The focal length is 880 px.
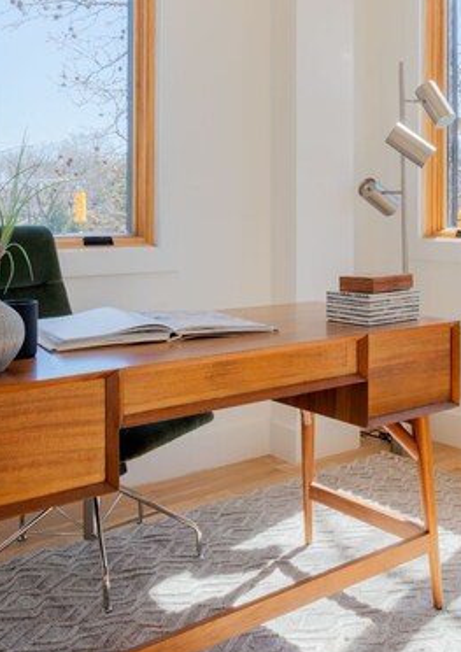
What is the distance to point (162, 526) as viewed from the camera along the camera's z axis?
9.77 feet

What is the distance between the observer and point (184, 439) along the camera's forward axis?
3.57 metres

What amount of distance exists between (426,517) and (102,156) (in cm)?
195

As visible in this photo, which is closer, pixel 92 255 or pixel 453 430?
pixel 92 255

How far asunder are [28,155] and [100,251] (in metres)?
0.42

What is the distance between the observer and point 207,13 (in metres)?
3.56

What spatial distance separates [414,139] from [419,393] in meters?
1.53

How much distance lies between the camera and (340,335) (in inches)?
77.1

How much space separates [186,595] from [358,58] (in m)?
2.66

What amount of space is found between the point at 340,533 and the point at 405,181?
182 cm

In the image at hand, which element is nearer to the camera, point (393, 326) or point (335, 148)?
point (393, 326)

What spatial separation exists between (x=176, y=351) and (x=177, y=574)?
106cm

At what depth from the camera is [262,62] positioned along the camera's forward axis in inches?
147

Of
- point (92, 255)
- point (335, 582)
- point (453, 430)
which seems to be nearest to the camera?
point (335, 582)

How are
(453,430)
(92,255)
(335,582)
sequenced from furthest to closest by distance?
(453,430)
(92,255)
(335,582)

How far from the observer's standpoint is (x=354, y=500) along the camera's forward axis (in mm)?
2443

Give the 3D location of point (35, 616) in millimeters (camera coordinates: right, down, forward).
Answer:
(-505, 766, 2364)

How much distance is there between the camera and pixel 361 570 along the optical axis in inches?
82.1

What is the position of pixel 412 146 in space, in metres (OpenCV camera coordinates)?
(0.71, -0.69, 3.34)

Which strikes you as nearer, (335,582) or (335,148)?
(335,582)

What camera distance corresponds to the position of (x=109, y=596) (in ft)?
7.89

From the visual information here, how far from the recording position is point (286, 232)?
3.69 metres

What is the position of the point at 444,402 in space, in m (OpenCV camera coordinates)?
(0.54, 0.19, 2.15)
